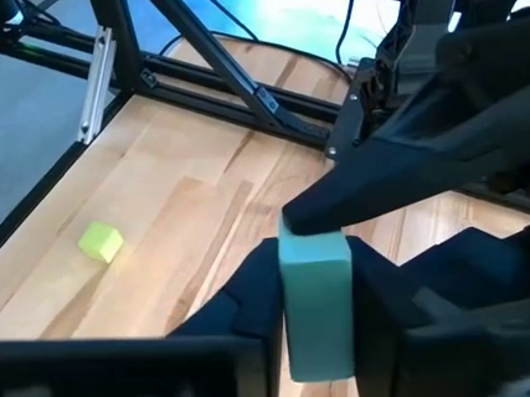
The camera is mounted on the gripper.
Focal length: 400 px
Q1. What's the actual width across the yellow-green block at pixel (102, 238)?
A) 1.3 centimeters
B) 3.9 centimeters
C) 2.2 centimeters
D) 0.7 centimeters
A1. B)

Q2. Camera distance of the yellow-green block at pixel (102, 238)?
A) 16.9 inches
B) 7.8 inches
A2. A)

